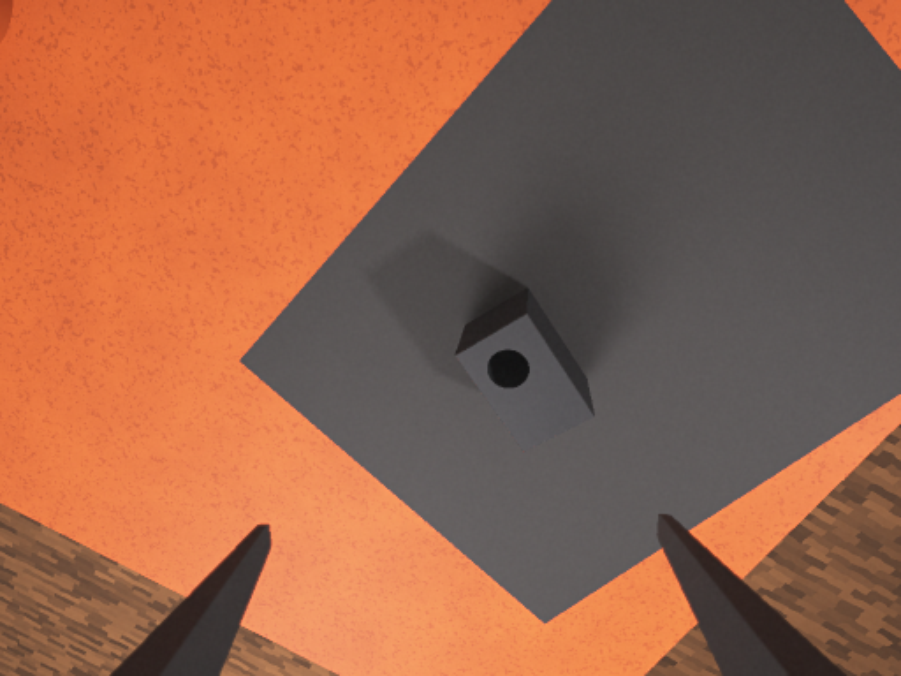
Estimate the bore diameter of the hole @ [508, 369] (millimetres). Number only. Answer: 21
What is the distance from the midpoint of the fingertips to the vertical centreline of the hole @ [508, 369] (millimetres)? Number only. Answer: 32
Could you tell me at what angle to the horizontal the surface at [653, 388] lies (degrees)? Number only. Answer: 0
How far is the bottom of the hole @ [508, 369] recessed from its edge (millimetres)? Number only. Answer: 39
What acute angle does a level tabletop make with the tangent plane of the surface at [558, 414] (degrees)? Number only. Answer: 0
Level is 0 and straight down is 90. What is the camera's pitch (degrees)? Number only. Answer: 68
